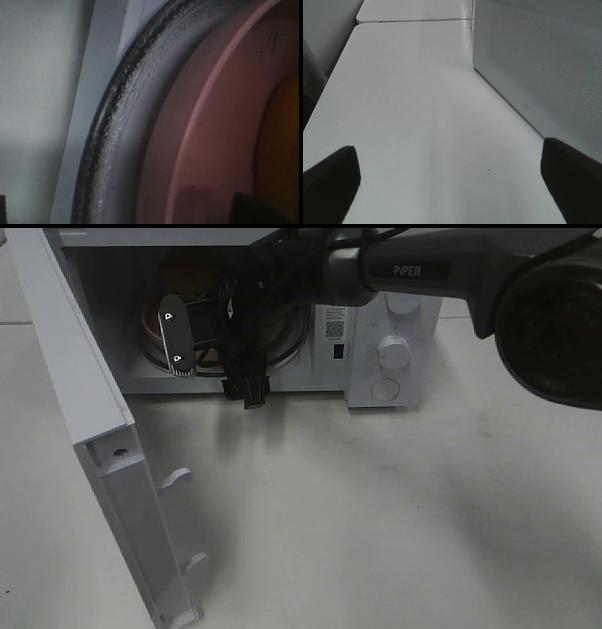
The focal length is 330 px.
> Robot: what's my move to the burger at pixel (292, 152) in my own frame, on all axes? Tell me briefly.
Move the gripper 8.8 centimetres right, 0.4 centimetres up and 4.8 centimetres forward.
